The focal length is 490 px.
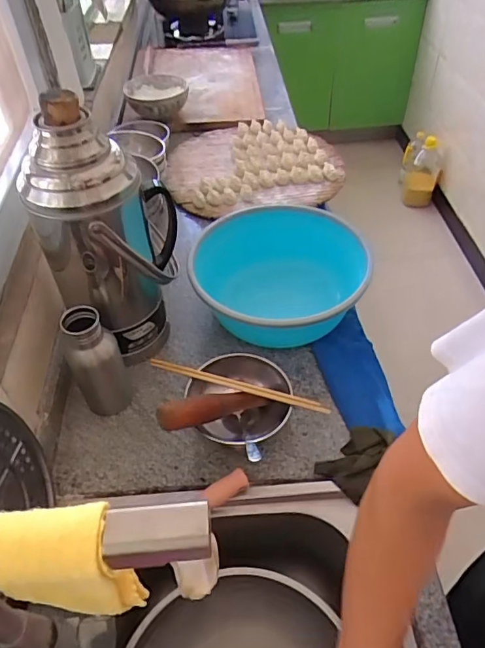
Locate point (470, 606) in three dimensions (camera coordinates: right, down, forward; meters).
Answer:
(0.261, 0.323, 0.557)

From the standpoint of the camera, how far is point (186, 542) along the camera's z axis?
275 millimetres

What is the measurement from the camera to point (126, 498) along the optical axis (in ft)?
2.09

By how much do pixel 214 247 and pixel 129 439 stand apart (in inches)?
13.84

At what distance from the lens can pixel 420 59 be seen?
2.24 m

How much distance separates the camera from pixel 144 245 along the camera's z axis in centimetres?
71.9

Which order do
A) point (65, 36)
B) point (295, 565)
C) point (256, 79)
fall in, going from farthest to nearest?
point (256, 79)
point (65, 36)
point (295, 565)

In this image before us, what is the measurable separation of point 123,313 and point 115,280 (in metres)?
0.05

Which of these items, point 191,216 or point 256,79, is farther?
point 256,79

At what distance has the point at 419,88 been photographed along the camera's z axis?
2.37m

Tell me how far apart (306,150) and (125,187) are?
69.9cm

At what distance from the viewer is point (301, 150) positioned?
1.22 metres

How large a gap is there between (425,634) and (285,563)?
22.6cm

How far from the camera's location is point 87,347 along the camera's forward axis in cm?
64.1

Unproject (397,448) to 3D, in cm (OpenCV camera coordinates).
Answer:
(12.9, 10.4, 40.5)

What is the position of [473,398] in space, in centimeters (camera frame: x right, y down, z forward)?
(14.8, 4.8, 31.2)

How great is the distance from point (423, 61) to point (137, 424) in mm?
2211

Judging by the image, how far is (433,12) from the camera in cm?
196.8

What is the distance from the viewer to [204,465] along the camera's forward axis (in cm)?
67.6

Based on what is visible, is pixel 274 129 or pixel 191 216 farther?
pixel 274 129

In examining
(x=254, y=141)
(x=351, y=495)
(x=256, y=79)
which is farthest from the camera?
(x=256, y=79)

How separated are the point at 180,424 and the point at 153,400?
6.22 inches
